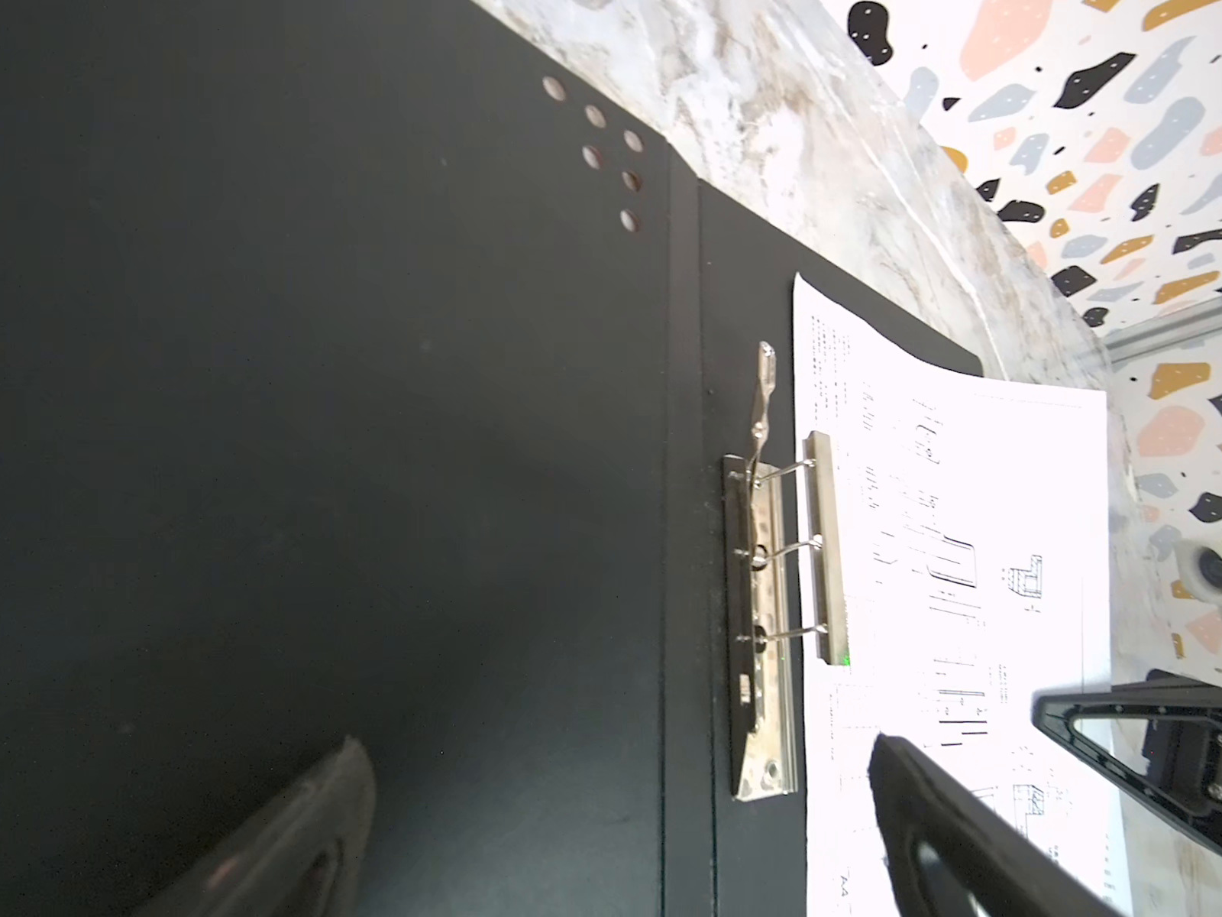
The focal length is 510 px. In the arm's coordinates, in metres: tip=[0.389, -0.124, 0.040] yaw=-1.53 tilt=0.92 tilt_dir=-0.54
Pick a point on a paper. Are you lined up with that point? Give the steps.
Paper: pixel (971, 463)
Going straight down, the gripper lands at: (540, 752)
Gap right in the image: about 0.275 m
Gap up in the image: about 0.111 m
Image right, in the arm's axes = (cos(yaw), sin(yaw)) = (cos(-1.53), sin(-1.53)) = (0.041, -0.999)
Image up, in the arm's axes = (-sin(yaw), cos(yaw)) = (0.999, 0.041)
Move = gap right * image right + gap up * image up = 0.275 * (0.041, -0.999) + 0.111 * (0.999, 0.041) = (0.122, -0.270) m
Goal = tip + move = (0.389, -0.124) + (0.122, -0.270) = (0.511, -0.394) m
Length of the move = sqrt(0.122^2 + (-0.270)^2) = 0.296 m
Lined up (within 0.02 m)? 0.296 >= 0.02, so no
